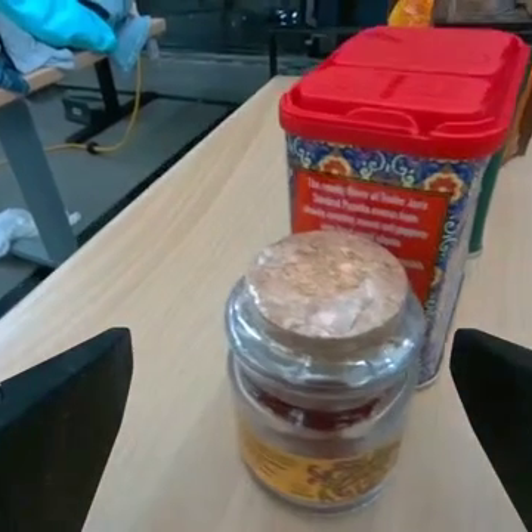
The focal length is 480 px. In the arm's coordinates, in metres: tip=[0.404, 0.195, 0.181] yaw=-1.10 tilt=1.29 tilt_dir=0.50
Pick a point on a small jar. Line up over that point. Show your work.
Small jar: at (325, 322)
Where the gripper would land: (281, 355)
Gap right in the picture ≈ 0.008 m
Gap up in the picture ≈ -0.012 m, after correcting for the viewing angle (in raw pixels, the point is above the landing spot)
Picture right, in the arm's axes = (cos(yaw), sin(yaw)) = (cos(-1.10), sin(-1.10)) = (0.454, -0.891)
Picture up, in the arm's axes = (-sin(yaw), cos(yaw)) = (0.891, 0.454)
Move = gap right × picture right + gap up × picture up = 0.008 × (0.454, -0.891) + (-0.012) × (0.891, 0.454) = (-0.007, -0.013) m
Target = tip + move = (0.404, 0.195) + (-0.007, -0.013) = (0.397, 0.182) m
Distance to move = √((-0.007)² + (-0.013)²) = 0.015 m
Already lined up (within 0.02 m)? 0.015 < 0.02, so yes
